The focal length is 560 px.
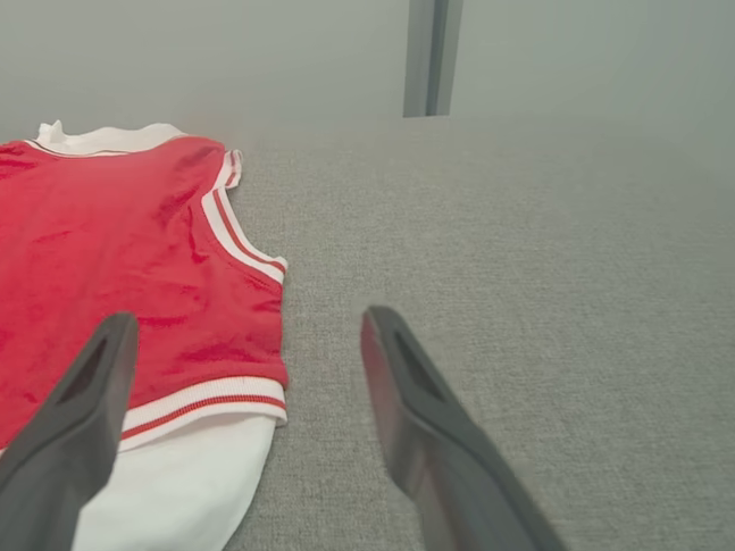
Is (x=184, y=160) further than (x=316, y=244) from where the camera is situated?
Yes

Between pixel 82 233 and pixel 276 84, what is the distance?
534 millimetres

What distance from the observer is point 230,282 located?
26.7cm

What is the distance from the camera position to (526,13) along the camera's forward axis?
30.63 inches

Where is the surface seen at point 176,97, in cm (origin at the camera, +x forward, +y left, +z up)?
(76.6, 27.2, 25.8)

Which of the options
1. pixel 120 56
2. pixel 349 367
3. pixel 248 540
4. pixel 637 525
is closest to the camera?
pixel 248 540

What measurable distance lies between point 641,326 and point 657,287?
3.6cm

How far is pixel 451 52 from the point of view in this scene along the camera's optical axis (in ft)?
2.608

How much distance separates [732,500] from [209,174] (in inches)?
12.56

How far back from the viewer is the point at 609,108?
87.2cm

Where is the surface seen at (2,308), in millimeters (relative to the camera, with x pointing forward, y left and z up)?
(243, 177, -16)

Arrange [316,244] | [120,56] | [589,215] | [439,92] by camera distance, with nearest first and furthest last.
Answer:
[316,244] → [589,215] → [120,56] → [439,92]

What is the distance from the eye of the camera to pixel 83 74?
2.384 feet

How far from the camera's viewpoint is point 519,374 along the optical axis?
0.256m

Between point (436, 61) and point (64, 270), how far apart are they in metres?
0.651

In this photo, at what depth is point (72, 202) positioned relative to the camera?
340mm

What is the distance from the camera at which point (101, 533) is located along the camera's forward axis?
0.541ft

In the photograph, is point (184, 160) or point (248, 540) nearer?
point (248, 540)

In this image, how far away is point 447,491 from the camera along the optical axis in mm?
77

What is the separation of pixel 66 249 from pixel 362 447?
0.658 feet

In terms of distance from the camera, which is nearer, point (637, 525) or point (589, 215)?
point (637, 525)

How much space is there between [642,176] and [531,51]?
0.456 meters

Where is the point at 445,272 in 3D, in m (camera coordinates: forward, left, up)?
(0.305, -0.039, 0.002)
